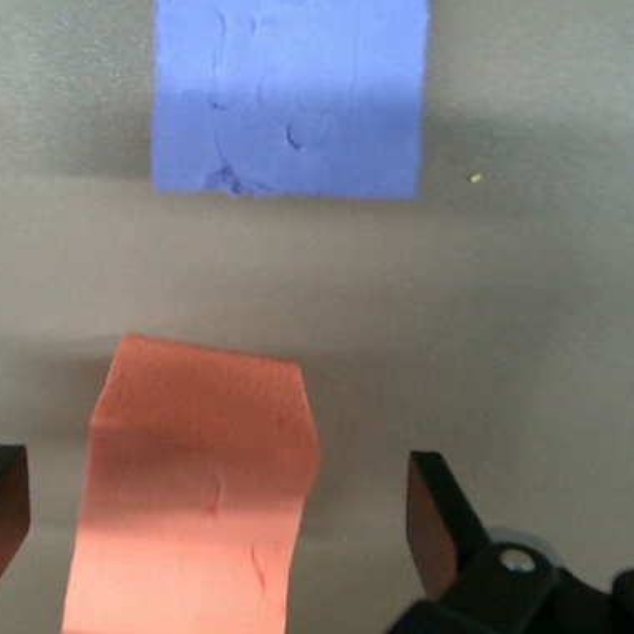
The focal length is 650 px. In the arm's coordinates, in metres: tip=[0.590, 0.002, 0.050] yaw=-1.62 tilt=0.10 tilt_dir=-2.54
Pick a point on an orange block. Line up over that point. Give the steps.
Orange block: pixel (203, 417)
Going straight down, the gripper lands at: (218, 484)
Gap right in the picture ≈ -0.004 m
Gap up in the picture ≈ 0.013 m
Picture right, in the arm's axes = (cos(yaw), sin(yaw)) = (cos(-1.62), sin(-1.62)) = (-0.049, -0.999)
Picture up, in the arm's axes = (-sin(yaw), cos(yaw)) = (0.999, -0.049)
Move = gap right · picture right + gap up · picture up = -0.004 · (-0.049, -0.999) + 0.013 · (0.999, -0.049) = (0.013, 0.003) m
Target = tip + move = (0.590, 0.002) + (0.013, 0.003) = (0.603, 0.005) m
Length of the move = √(0.013² + 0.003²) = 0.013 m
Already lined up (within 0.02 m)? 0.013 < 0.02, so yes
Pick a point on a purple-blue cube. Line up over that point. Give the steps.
Purple-blue cube: pixel (292, 57)
Going straight down, the gripper lands at: (218, 484)
Gap right in the picture ≈ 0.020 m
Gap up in the picture ≈ 0.105 m
Picture right, in the arm's axes = (cos(yaw), sin(yaw)) = (cos(-1.62), sin(-1.62)) = (-0.049, -0.999)
Picture up, in the arm's axes = (-sin(yaw), cos(yaw)) = (0.999, -0.049)
Move = gap right · picture right + gap up · picture up = 0.020 · (-0.049, -0.999) + 0.105 · (0.999, -0.049) = (0.104, -0.025) m
Target = tip + move = (0.590, 0.002) + (0.104, -0.025) = (0.694, -0.023) m
Length of the move = √(0.104² + (-0.025)²) = 0.107 m
Already lined up (within 0.02 m)? 0.107 ≥ 0.02, so no
